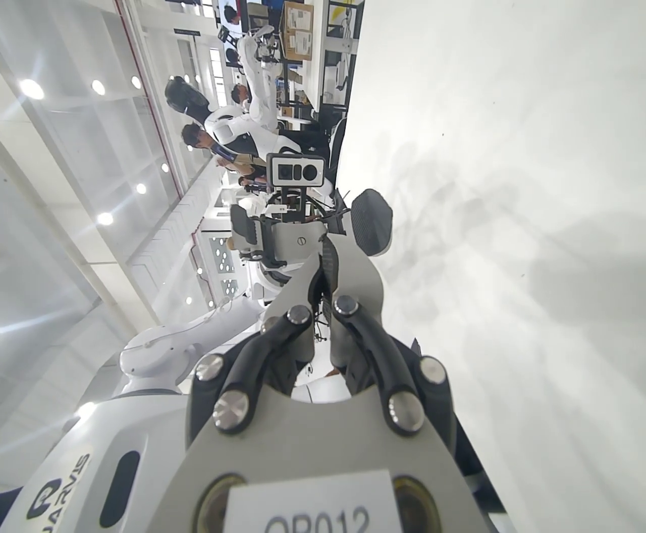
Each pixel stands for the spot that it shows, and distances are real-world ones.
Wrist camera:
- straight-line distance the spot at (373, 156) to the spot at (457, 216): 21.3 cm
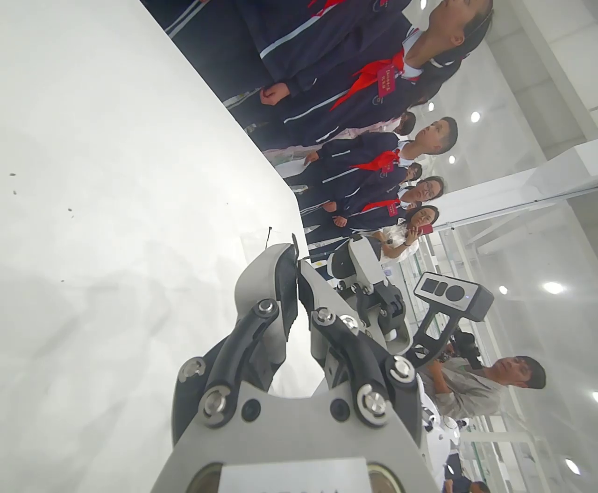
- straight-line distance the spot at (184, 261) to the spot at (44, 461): 15.5 cm
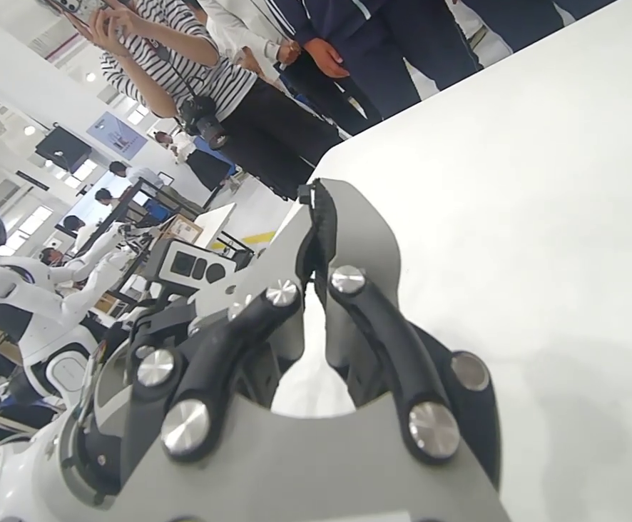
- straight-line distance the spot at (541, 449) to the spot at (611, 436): 3.3 cm
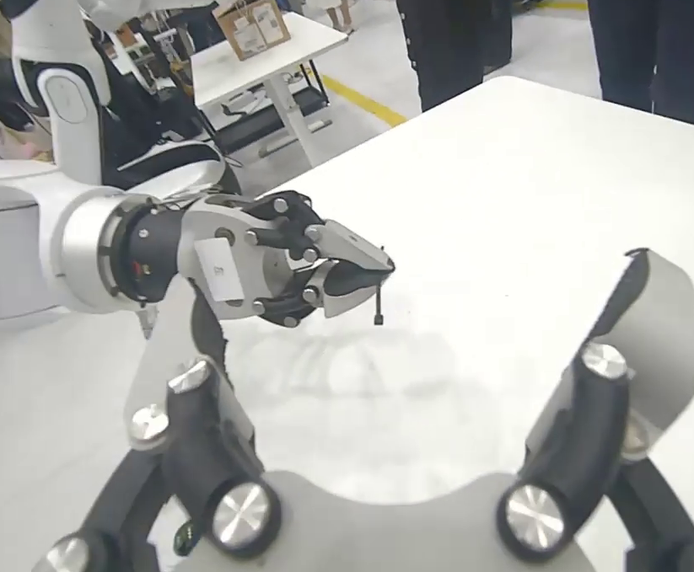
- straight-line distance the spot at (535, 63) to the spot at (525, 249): 201.2 cm
